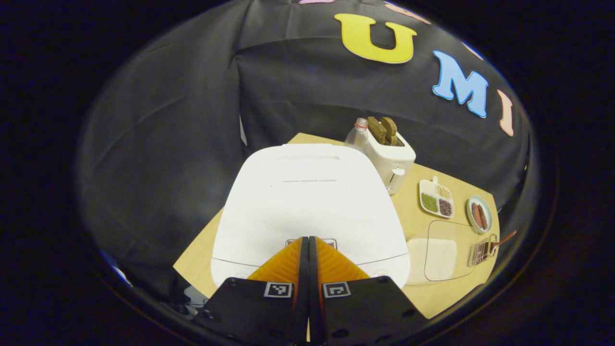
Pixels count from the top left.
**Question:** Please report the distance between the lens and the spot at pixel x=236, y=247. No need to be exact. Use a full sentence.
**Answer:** The distance from the camera to the spot at pixel x=236, y=247 is 6 in.

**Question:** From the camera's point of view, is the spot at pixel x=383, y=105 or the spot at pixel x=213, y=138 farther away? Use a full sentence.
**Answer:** From the camera's viewpoint, the farther of the spot at pixel x=213, y=138 and the spot at pixel x=383, y=105 is the spot at pixel x=213, y=138.

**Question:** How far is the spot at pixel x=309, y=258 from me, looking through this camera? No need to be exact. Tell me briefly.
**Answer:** The depth of the spot at pixel x=309, y=258 is 4 in.

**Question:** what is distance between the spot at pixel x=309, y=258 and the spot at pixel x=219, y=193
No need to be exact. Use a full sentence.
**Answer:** Going straight from the spot at pixel x=309, y=258 to the spot at pixel x=219, y=193 covers 35 in.

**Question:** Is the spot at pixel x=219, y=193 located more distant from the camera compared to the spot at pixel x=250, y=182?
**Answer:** Yep.

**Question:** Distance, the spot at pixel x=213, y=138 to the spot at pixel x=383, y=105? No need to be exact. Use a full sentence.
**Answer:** The vector from the spot at pixel x=213, y=138 to the spot at pixel x=383, y=105 has a length of 33 in.

